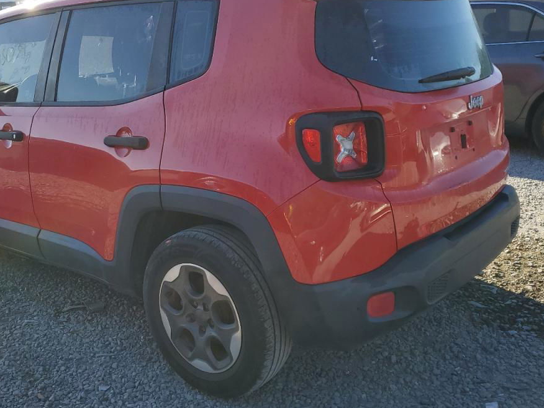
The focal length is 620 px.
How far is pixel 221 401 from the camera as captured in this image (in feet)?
9.09

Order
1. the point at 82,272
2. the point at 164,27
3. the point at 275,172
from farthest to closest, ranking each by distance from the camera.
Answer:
the point at 82,272, the point at 164,27, the point at 275,172

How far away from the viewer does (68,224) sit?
10.3 feet

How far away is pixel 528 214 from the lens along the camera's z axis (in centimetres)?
490

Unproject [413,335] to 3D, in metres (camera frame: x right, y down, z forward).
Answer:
(0.72, 0.67, 3.24)

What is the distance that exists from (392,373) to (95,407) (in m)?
1.36

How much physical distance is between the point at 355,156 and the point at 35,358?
199 cm

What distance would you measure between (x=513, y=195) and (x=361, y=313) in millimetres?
1224

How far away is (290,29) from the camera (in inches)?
91.8

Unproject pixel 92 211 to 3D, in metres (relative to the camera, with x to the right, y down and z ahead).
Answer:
(-0.88, 0.04, 2.96)

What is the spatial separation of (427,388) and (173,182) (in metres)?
1.45

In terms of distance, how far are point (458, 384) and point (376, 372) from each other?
0.36m

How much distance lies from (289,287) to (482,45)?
168 centimetres

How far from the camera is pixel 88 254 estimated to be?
10.1 feet

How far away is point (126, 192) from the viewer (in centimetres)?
275

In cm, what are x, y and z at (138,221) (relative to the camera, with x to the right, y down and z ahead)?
(-61, 8, 277)

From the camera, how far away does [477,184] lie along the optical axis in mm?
2748

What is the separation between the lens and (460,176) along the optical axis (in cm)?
265

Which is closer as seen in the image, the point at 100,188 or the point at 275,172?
the point at 275,172

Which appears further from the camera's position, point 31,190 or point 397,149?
point 31,190

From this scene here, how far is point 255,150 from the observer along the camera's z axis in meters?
2.33

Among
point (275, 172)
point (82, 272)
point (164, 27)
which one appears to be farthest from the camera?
point (82, 272)

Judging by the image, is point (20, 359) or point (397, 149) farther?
point (20, 359)
